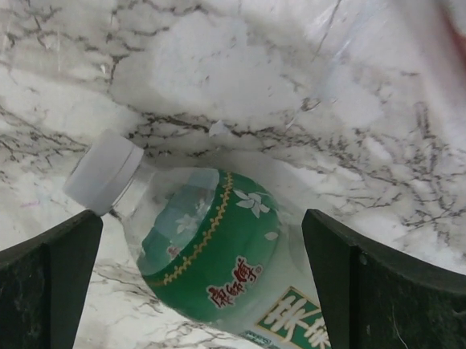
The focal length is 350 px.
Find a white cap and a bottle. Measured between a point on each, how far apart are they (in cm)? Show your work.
White cap: at (103, 173), depth ≈ 13.2 cm
Bottle: at (216, 246), depth ≈ 11.9 cm
Offset in the image plane ≈ 4.9 cm
Depth offset = 13.2 - 11.9 = 1.3 cm
Straight-line distance = sqrt(offset in the image plane^2 + depth offset^2) = sqrt(4.9^2 + 1.3^2) = 5.1 cm
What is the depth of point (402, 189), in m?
0.184
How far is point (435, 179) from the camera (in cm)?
18.1
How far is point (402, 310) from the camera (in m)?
0.072
